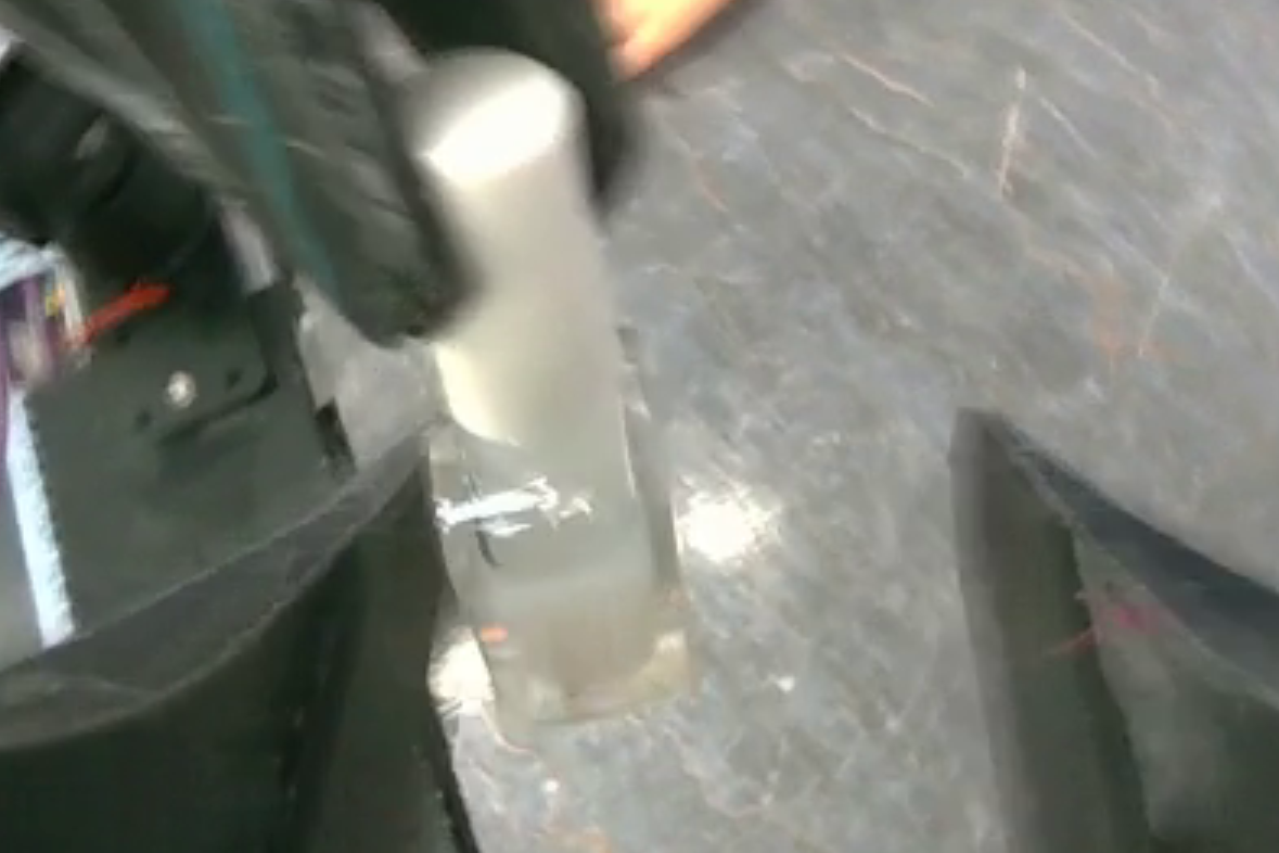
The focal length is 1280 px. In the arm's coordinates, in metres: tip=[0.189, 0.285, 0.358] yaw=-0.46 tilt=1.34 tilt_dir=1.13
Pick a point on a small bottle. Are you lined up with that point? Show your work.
Small bottle: pixel (554, 574)
Spot straight below the gripper: (821, 758)
Error right in the picture ≈ -0.013 m
Error up in the picture ≈ -0.022 m (as if seen from straight overhead; perspective puts the point's pixel above the landing spot)
Picture right, in the arm's axes = (cos(yaw), sin(yaw)) = (cos(-0.46), sin(-0.46)) = (0.896, -0.444)
Picture up, in the arm's axes = (-sin(yaw), cos(yaw)) = (0.444, 0.896)
Move = error right × picture right + error up × picture up = -0.013 × (0.896, -0.444) + (-0.022) × (0.444, 0.896) = (-0.021, -0.014) m
Target = tip + move = (0.189, 0.285) + (-0.021, -0.014) = (0.168, 0.271) m
Distance to move = √((-0.021)² + (-0.014)²) = 0.025 m
Lined up (within 0.02 m)? 0.025 ≥ 0.02, so no
